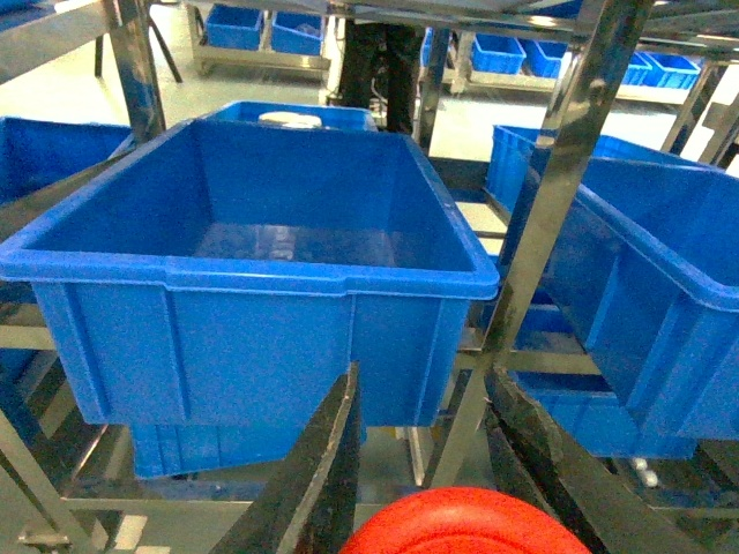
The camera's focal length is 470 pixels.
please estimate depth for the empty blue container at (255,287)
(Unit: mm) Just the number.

313

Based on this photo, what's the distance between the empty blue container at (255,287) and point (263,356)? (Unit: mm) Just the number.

72

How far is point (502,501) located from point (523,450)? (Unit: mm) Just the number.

18

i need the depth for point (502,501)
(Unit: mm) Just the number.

90

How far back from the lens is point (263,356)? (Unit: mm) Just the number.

361

